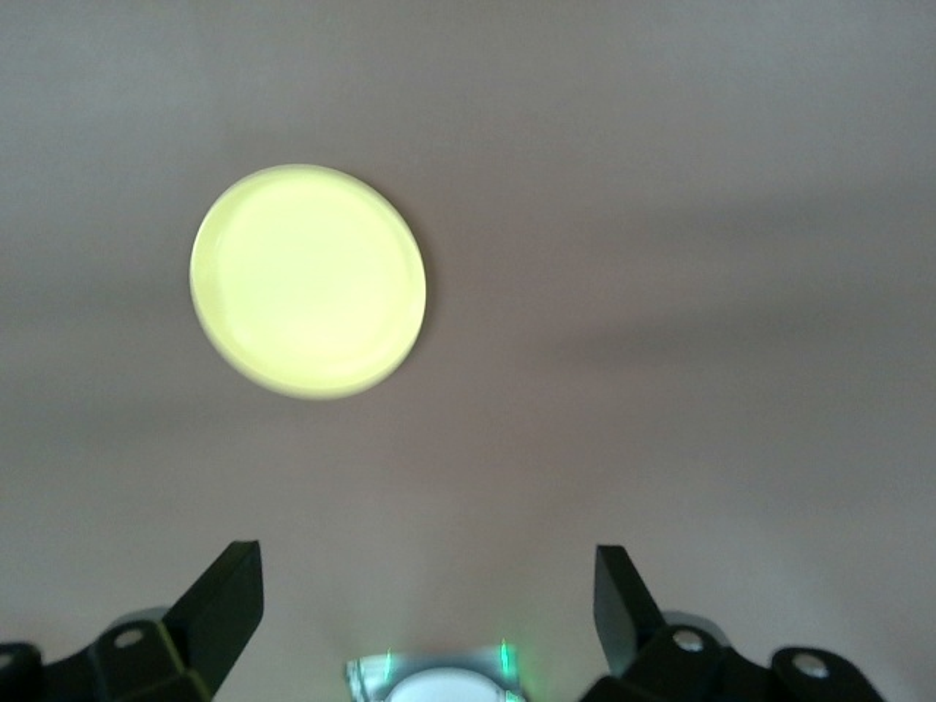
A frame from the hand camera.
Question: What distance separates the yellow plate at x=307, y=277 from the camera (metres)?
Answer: 0.454 metres

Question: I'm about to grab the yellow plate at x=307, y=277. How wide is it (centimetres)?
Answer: 18.4 centimetres

